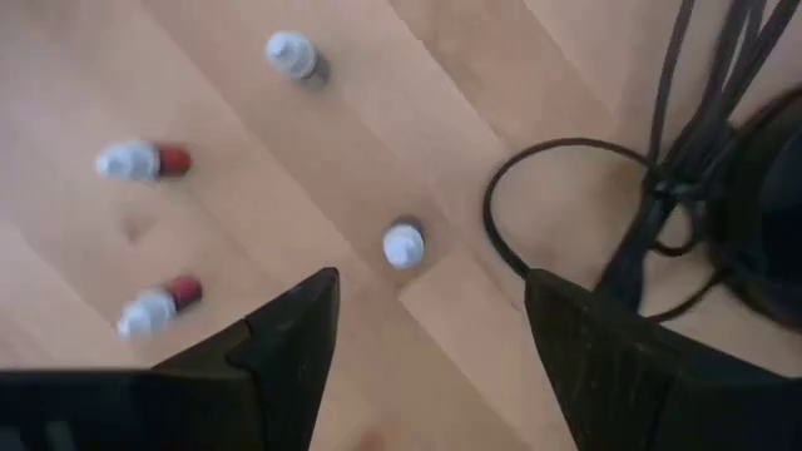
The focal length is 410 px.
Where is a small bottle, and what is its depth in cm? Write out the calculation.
Pixel: (157, 305)
Opposite edges: (120, 333), (193, 278)
Apparent size = √((193 - 120)² + (333 - 278)²) = 91 px
True size ≈ 4.7 cm
Depth = focal length · true size / apparent size = 410 · 4.7 / 91 = 21.2 cm
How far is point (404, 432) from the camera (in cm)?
23.1
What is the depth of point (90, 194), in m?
0.221
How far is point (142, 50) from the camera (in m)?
0.205
